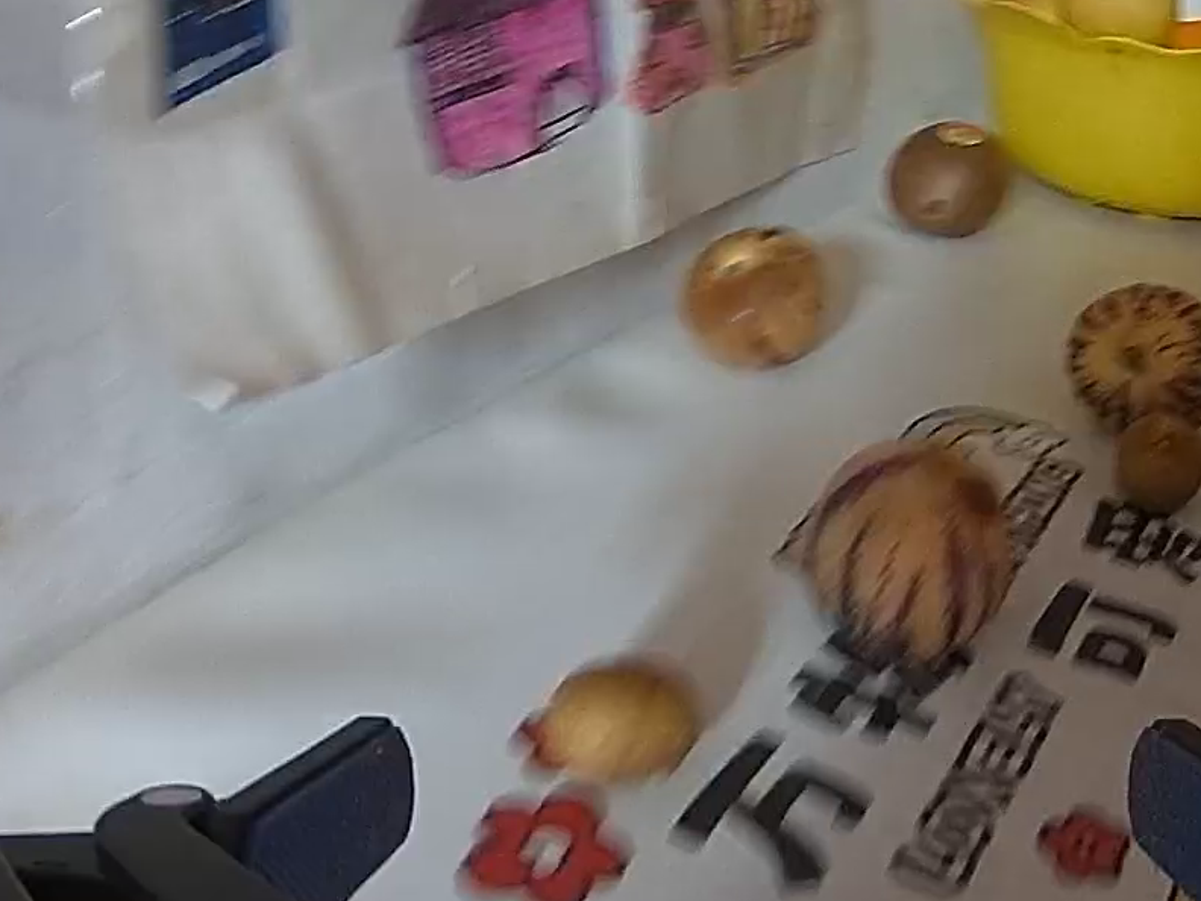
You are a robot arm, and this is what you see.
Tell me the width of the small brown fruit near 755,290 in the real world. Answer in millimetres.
46 mm.
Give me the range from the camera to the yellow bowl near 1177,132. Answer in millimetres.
484 mm.
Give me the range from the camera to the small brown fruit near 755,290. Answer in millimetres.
360 mm.
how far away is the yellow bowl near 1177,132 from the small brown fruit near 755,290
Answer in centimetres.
24.9 cm.
